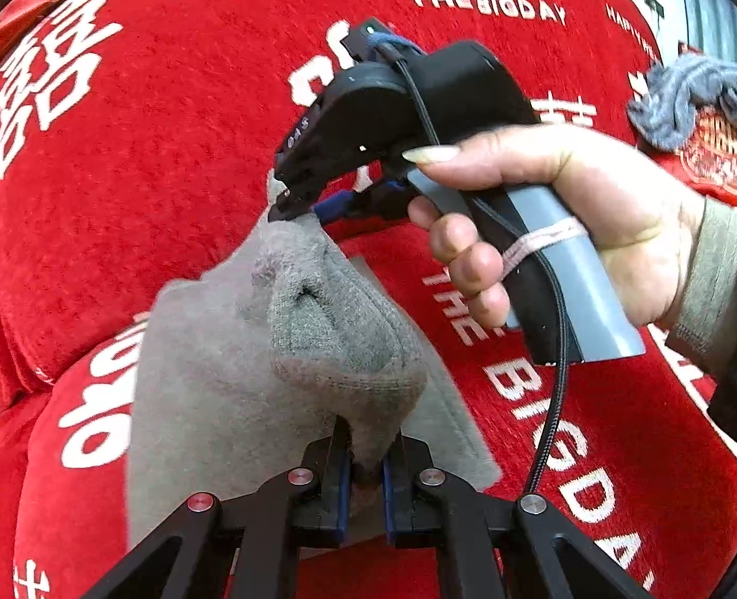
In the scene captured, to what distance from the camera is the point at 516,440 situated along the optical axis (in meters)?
0.160

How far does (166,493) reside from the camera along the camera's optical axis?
4.90 inches

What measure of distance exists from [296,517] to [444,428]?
11.7cm

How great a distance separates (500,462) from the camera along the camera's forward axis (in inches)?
5.99

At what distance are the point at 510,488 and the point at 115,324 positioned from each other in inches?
17.50

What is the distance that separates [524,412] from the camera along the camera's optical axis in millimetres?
173

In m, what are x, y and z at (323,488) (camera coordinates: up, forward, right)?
(-0.049, 0.074, -0.012)

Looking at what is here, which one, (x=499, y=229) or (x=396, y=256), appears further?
(x=396, y=256)

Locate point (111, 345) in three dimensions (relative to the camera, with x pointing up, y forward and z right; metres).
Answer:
(-0.052, 0.324, -0.337)

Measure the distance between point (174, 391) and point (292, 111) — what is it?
272mm

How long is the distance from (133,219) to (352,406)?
317 mm

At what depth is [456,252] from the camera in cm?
10.9

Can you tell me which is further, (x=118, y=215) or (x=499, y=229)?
(x=118, y=215)

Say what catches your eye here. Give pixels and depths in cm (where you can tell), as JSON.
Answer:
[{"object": "red cover", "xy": [181, 154], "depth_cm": 26.0}, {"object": "grey sock", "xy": [313, 328]}]

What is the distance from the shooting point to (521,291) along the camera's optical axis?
99mm

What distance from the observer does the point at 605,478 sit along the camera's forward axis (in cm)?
12.7

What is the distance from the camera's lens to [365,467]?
90mm

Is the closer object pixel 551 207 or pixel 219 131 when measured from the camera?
pixel 551 207
